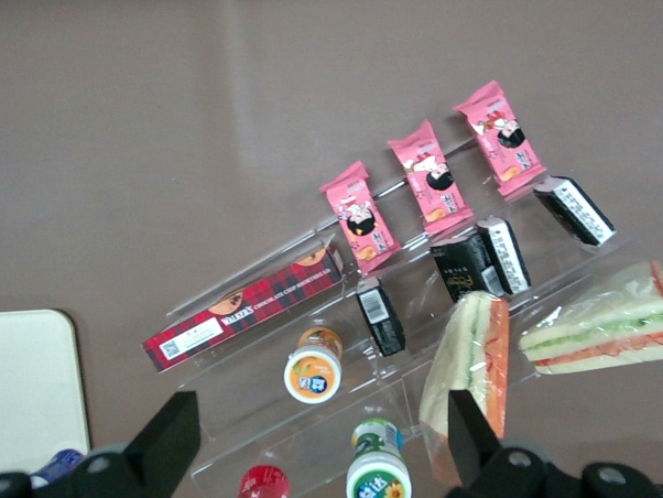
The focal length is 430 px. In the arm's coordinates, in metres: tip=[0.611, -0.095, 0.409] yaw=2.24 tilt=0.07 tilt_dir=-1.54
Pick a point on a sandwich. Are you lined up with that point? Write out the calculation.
Sandwich: at (612, 331)
Where the gripper would land: (363, 266)
Error right in the picture: about 0.212 m
Error up in the picture: about -0.037 m
Picture right, in the arm's axes = (cos(yaw), sin(yaw)) = (cos(2.24), sin(2.24)) = (-0.620, 0.784)
Picture up, in the arm's axes = (-sin(yaw), cos(yaw)) = (-0.784, -0.620)
Move = error right * picture right + error up * picture up = 0.212 * (-0.620, 0.784) + (-0.037) * (-0.784, -0.620) = (-0.102, 0.189) m
Goal = tip + move = (0.611, -0.095) + (-0.102, 0.189) = (0.509, 0.094) m
Length of the move = sqrt((-0.102)^2 + 0.189^2) = 0.215 m
Lined up (within 0.02 m)? 0.215 >= 0.02, so no
